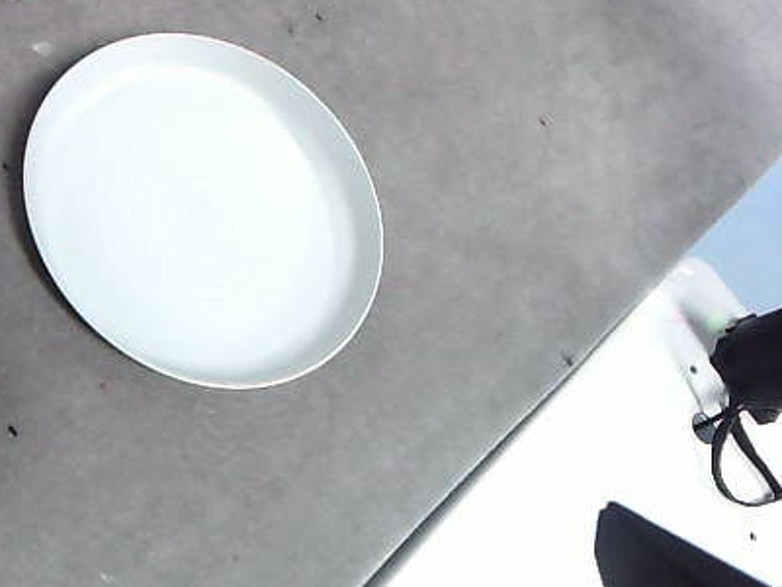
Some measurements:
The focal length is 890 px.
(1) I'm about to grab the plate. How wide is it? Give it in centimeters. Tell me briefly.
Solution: My estimate is 18.9cm.
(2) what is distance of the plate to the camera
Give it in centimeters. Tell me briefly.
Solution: Estimated at 44.7cm.
